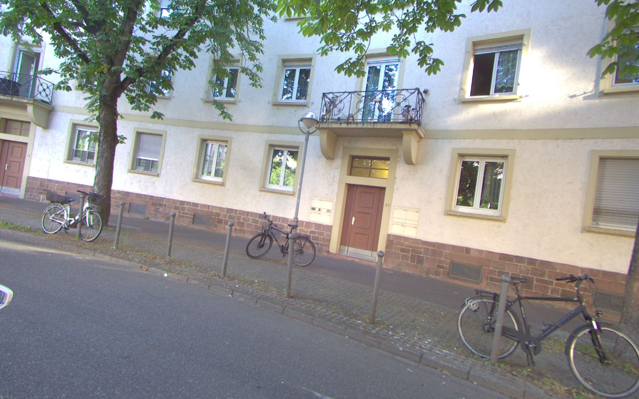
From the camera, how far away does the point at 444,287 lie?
26.6ft

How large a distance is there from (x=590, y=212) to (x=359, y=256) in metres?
5.83

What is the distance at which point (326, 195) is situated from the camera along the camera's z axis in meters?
10.8

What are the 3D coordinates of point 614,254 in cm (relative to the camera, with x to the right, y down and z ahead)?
(631, 96, 705)

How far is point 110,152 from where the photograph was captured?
9624 mm

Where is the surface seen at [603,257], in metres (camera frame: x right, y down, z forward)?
(6.14, 1.03, 7.14)

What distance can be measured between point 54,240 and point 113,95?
3972 millimetres

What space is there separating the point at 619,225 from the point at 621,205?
1.39ft

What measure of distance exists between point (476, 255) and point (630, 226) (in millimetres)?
3099

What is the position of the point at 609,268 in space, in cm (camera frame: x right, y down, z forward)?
(621, 125, 707)

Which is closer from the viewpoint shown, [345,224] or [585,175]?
[585,175]

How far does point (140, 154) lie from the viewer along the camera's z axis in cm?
1353

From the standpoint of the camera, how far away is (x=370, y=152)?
10247 millimetres

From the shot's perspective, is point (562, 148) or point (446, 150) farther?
point (446, 150)

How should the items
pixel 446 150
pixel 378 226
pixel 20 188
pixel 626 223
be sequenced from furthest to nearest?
pixel 20 188 → pixel 378 226 → pixel 446 150 → pixel 626 223

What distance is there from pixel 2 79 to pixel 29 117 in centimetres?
261

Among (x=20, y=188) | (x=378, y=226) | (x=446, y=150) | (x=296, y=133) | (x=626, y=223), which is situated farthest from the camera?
(x=20, y=188)

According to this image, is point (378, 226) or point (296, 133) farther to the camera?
point (296, 133)

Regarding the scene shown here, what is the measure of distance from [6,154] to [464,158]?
18334mm

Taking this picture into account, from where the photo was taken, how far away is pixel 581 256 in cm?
735

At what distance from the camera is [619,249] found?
23.0 feet

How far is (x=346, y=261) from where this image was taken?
1006 centimetres

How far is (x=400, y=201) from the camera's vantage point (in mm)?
9701
